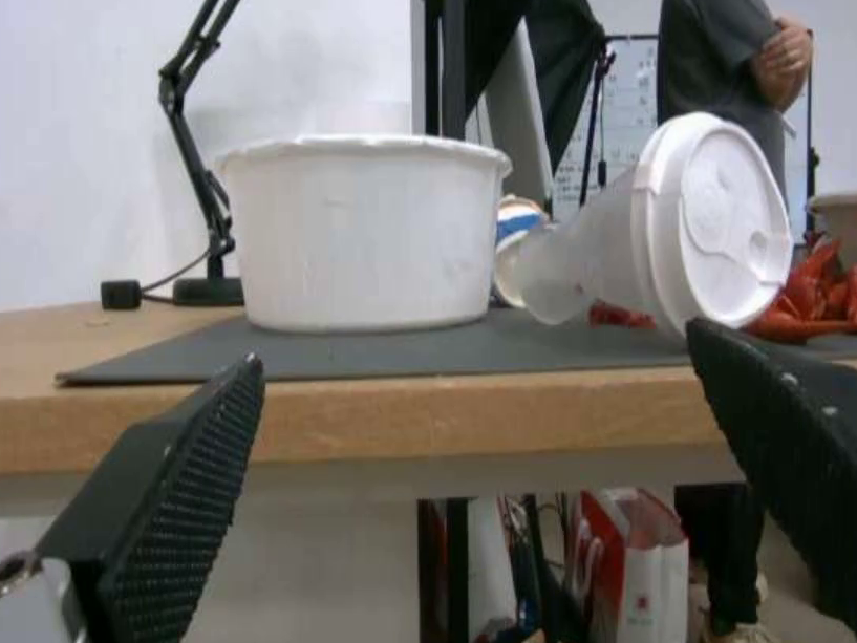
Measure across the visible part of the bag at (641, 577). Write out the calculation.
Physical span ~ 30.8 cm
Edge pixels: (565, 577), (687, 577)
Span in pixels = 687 - 565 = 122 px
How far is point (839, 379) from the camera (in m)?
0.086
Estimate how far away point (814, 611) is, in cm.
146.1
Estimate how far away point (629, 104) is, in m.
2.682
